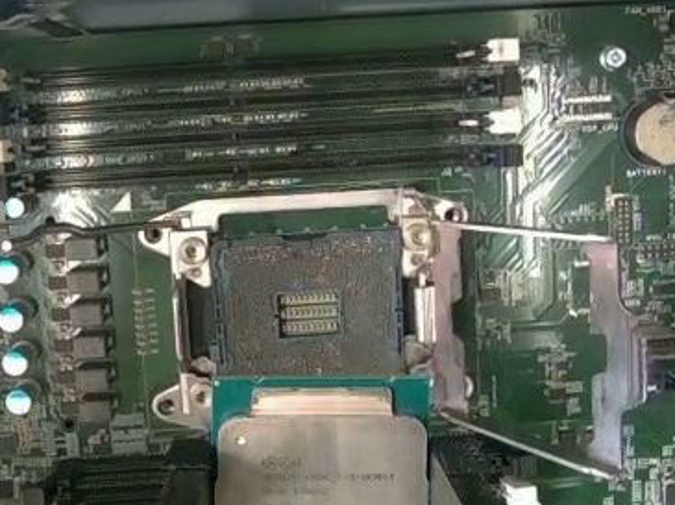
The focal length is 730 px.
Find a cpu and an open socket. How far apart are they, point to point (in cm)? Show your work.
Cpu: at (320, 492), depth ≈ 14.3 cm
Open socket: at (307, 309), depth ≈ 23.4 cm
Gap in the image plane ≈ 2.1 cm
Depth gap = 23.4 - 14.3 = 9.1 cm
Straight-line distance = √(gap in the image plane² + depth gap²) = √(2.1² + 9.1²) = 9.3 cm
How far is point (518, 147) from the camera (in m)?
0.22
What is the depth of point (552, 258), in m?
0.24
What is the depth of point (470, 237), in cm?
23.6
